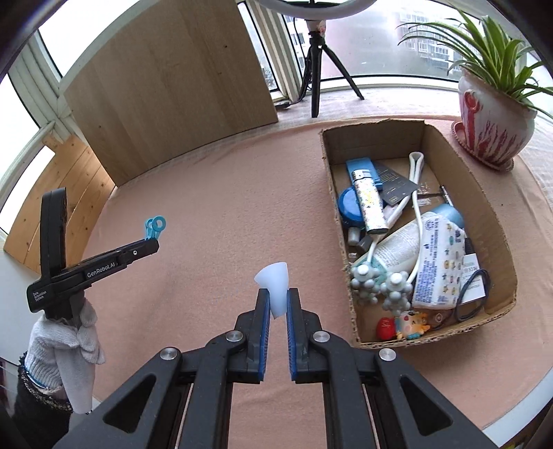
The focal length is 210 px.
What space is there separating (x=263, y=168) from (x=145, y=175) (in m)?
0.38

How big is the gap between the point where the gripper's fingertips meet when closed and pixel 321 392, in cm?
12.1

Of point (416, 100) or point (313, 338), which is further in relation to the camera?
point (416, 100)

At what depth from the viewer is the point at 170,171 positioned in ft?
1.47

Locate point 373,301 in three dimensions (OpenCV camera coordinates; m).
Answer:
(0.077, 0.049, 0.155)

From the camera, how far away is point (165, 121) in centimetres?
40.2

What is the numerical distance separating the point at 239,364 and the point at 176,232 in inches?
12.14

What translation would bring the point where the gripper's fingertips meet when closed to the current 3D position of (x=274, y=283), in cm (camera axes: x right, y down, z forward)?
(-0.3, -0.6, 1.6)

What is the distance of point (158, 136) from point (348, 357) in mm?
576

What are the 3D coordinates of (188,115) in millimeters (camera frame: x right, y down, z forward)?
(-205, -286, 397)

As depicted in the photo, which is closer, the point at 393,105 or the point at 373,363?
the point at 373,363

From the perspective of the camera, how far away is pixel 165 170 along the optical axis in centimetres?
46.1

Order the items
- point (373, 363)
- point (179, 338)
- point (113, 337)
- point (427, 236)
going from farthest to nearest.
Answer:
point (113, 337) > point (179, 338) > point (427, 236) > point (373, 363)

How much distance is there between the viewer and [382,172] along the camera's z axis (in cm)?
24.8

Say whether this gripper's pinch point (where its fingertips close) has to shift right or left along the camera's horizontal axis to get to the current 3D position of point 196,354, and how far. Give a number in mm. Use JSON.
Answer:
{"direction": "left", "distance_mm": 33}

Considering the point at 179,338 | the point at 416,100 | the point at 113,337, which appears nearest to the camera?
the point at 179,338

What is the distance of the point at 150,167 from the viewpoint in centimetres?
50.1

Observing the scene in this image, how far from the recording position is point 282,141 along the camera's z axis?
0.37 meters

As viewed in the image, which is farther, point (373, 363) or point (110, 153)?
point (110, 153)

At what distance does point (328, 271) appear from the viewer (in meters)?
0.23

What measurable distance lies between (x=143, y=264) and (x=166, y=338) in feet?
0.49

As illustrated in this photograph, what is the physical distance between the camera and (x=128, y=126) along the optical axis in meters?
0.40

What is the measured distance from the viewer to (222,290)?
0.25 metres

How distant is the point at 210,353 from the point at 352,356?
0.168 feet

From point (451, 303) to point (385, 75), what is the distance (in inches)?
23.63

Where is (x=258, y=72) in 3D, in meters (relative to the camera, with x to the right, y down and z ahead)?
(-0.039, -0.336, 0.331)

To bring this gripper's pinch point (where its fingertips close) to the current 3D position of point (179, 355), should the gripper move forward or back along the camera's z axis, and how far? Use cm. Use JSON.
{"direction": "back", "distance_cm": 6.4}
